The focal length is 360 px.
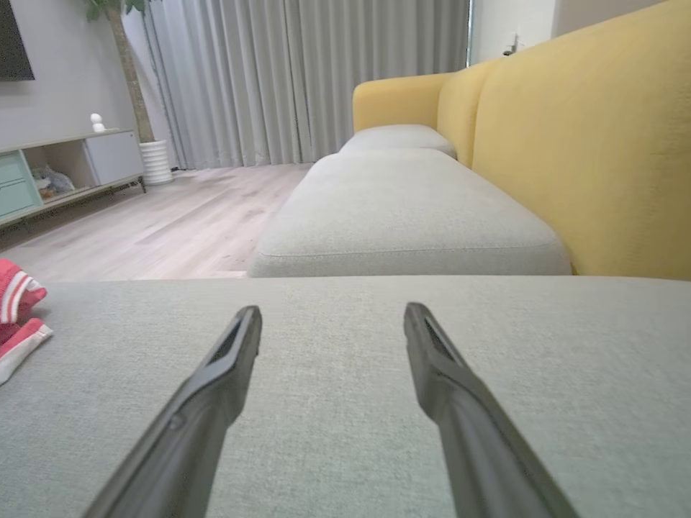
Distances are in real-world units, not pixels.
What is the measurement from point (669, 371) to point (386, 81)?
2.778 meters

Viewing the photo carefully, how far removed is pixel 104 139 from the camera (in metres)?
2.397

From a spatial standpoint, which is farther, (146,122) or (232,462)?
(146,122)

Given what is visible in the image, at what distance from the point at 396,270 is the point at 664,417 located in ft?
1.315

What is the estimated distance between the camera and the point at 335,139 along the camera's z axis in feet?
11.666

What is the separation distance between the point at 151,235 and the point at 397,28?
2.697 m

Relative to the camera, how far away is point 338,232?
24.92 inches

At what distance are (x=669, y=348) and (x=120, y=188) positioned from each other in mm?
3549

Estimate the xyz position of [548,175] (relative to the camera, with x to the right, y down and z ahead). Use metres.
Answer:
(0.412, -0.168, 0.750)

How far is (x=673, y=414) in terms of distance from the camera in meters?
0.209

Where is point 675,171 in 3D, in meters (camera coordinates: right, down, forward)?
(0.414, -0.110, 0.459)

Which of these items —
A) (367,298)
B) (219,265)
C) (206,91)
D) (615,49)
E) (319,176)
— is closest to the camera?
(367,298)

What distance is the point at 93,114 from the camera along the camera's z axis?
101.85 inches

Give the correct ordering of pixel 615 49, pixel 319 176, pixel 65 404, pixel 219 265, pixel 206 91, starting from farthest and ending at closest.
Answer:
pixel 206 91
pixel 219 265
pixel 319 176
pixel 615 49
pixel 65 404

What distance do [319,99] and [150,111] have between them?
1.598m

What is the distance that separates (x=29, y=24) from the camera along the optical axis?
223.0 cm

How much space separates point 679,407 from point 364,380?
19.6cm

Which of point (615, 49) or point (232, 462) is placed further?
point (615, 49)

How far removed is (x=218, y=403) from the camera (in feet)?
0.248

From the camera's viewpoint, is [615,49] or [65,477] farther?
[615,49]

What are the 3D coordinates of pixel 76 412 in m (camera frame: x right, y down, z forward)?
(-0.187, 0.106, 0.226)

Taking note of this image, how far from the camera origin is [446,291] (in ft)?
1.220

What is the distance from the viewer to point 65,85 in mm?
2507
